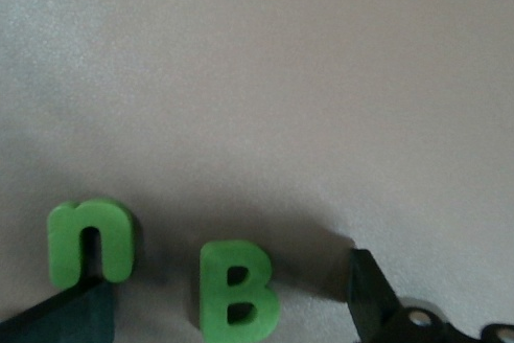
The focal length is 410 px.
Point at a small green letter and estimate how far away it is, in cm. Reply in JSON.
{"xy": [227, 259], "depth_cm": 13.1}
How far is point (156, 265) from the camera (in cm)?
13.3
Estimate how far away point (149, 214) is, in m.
0.133
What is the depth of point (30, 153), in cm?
12.6
